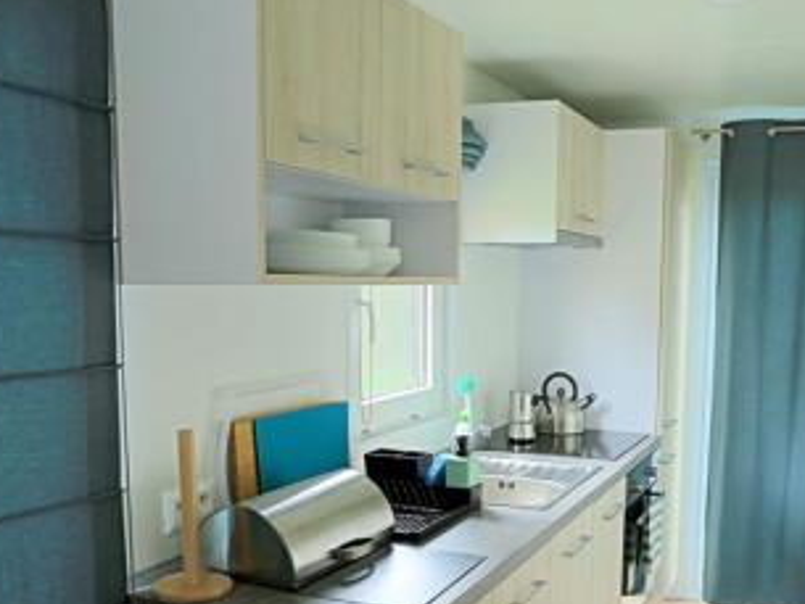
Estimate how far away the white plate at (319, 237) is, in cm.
194.7
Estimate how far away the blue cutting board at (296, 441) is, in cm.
238.0
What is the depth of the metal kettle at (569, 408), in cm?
393.8
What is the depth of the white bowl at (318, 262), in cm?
196.7
